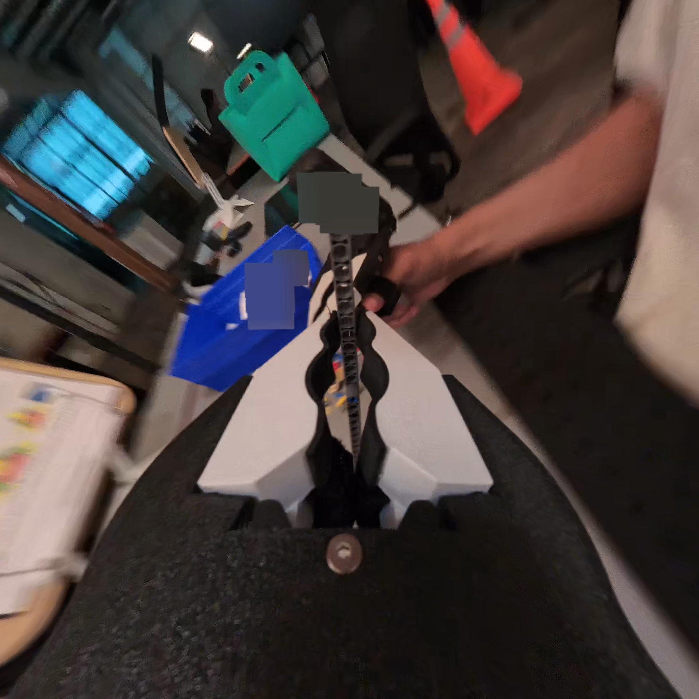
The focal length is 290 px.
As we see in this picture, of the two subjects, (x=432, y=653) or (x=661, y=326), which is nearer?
(x=432, y=653)

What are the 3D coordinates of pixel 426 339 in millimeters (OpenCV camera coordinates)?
(97, -13, 370)

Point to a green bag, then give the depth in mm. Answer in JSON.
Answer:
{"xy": [272, 113], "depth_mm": 1040}

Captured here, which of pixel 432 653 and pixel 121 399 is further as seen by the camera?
pixel 121 399

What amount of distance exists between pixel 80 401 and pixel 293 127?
1128 millimetres

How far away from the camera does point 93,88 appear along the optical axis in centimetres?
473.9

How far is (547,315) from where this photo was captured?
0.280 metres

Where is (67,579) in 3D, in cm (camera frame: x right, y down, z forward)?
(-96.8, 78.7, 100.6)

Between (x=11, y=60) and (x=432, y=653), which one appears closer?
(x=432, y=653)

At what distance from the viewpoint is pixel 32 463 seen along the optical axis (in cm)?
35.9

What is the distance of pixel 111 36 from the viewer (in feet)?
14.730

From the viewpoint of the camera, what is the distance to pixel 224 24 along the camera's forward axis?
4.601m

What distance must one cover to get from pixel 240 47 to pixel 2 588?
6.919m

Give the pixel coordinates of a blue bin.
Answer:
(219, 332)

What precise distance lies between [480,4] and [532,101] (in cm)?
247.9

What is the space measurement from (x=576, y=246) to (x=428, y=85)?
337.9 cm

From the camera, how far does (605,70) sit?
1.491 metres

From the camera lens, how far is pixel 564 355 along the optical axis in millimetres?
254

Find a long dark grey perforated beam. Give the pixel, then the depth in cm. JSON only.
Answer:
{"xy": [346, 302], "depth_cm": 12.1}

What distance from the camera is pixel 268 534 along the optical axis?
0.052 meters
